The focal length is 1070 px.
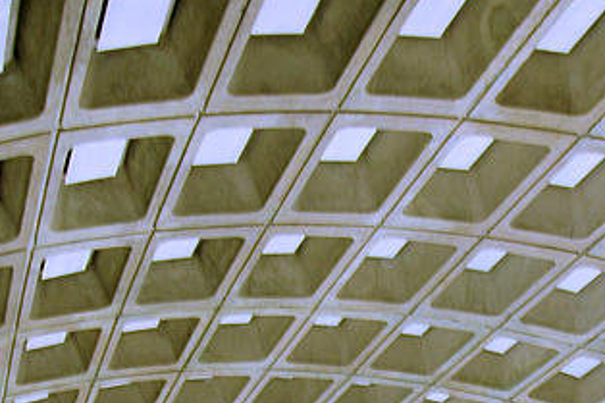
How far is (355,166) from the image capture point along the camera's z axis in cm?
2024

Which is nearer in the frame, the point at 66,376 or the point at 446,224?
the point at 446,224

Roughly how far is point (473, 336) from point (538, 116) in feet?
29.8

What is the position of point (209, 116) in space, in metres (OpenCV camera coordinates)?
(-1.43, -1.30, 16.81)

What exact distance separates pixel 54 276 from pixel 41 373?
383cm

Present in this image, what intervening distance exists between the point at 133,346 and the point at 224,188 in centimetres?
712

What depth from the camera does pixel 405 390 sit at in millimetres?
28176

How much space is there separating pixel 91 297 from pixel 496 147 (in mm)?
8756

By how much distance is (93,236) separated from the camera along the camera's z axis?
763 inches

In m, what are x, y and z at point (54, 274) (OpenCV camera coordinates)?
(-5.04, 1.51, 22.28)

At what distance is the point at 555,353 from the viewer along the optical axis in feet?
85.3

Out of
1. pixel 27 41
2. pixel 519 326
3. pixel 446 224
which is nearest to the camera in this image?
pixel 27 41

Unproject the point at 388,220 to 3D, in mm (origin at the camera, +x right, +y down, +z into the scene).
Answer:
(1649, 370, 20583)

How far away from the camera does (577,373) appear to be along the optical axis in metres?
28.3

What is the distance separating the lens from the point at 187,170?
18312 millimetres

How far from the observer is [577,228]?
21.1m

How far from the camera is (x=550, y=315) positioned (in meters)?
24.9

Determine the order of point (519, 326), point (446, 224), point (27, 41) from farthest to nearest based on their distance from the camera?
point (519, 326), point (446, 224), point (27, 41)

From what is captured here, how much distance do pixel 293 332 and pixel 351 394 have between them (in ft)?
17.3

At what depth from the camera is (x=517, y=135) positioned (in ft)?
59.3

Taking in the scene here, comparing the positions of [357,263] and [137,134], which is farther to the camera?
[357,263]

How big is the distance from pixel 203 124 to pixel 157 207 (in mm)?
2753

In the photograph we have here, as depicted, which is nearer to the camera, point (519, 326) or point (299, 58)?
point (299, 58)
